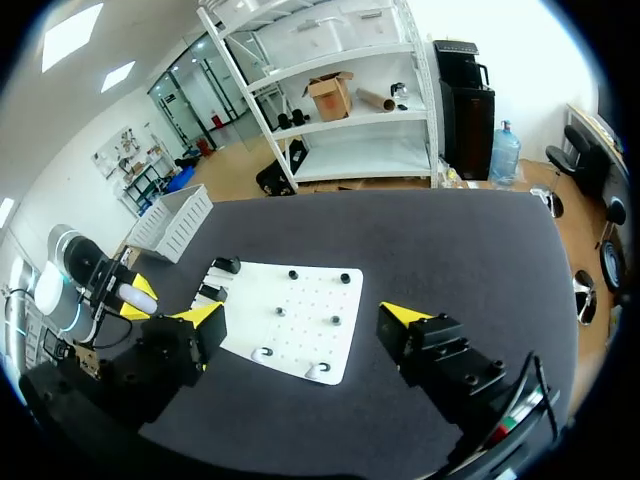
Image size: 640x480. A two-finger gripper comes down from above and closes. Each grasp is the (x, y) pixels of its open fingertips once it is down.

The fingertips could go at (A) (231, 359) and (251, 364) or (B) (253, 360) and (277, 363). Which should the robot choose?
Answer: B

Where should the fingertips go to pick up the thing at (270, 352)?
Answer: [[252, 348], [281, 362]]

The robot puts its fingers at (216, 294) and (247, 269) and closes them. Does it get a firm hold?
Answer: No

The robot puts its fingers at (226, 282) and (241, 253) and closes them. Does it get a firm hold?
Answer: Yes

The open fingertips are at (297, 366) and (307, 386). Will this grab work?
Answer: No

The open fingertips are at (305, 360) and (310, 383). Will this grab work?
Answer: Yes

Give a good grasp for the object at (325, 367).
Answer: [[308, 360], [325, 379]]

